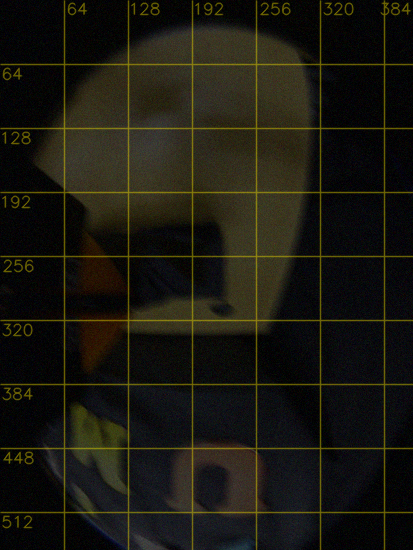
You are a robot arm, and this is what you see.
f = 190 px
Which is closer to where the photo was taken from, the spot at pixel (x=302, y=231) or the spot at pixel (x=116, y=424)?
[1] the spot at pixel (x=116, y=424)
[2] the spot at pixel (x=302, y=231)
[1]
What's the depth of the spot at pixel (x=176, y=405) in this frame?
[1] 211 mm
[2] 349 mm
[2]
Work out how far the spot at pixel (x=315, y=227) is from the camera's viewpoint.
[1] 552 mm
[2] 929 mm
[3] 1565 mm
[1]
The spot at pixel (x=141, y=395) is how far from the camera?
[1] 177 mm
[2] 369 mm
[2]
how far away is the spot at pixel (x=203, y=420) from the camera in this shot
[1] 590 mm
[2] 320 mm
[2]
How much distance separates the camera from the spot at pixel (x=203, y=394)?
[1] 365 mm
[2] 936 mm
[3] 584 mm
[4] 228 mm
[1]
